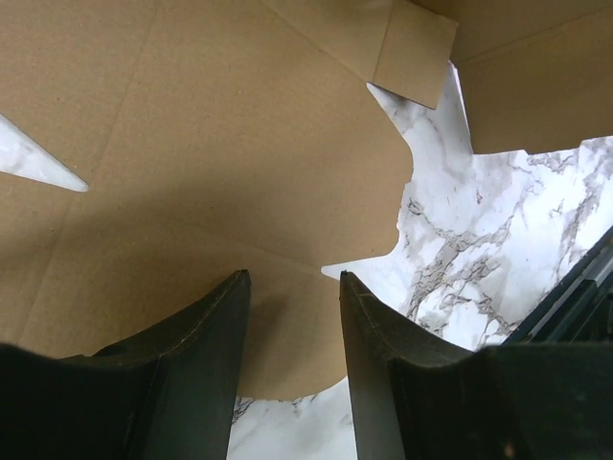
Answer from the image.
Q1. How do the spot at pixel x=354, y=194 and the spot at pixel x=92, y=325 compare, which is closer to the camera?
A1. The spot at pixel x=92, y=325.

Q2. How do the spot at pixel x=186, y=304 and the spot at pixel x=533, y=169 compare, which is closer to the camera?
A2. The spot at pixel x=186, y=304.

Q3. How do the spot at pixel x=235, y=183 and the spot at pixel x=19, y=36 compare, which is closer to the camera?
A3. The spot at pixel x=19, y=36.

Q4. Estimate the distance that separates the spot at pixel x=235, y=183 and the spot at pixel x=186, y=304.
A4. 2.0 inches.

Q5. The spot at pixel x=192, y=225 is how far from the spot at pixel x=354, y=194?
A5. 3.3 inches.

